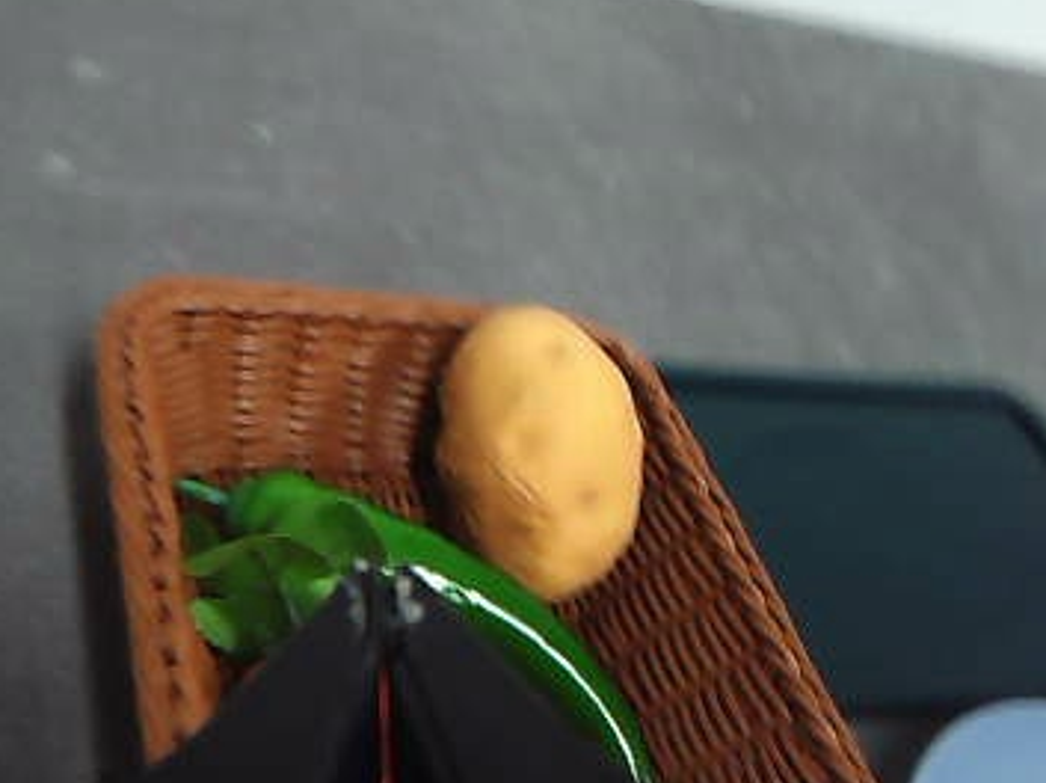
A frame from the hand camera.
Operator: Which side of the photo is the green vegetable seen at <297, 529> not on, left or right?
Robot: Right.
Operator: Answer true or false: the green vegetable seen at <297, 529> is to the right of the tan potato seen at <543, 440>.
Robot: False.
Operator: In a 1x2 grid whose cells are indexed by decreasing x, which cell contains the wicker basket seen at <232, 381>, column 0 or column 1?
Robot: Column 1.
